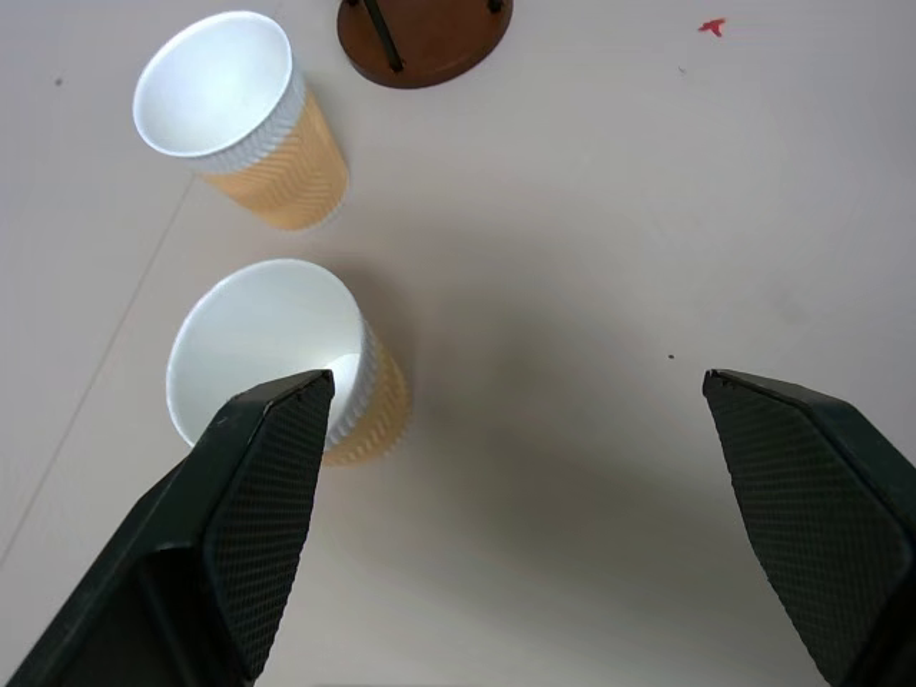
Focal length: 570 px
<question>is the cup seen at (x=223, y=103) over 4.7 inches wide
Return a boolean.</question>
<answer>False</answer>
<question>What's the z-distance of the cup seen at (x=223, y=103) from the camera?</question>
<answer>10.4 inches</answer>
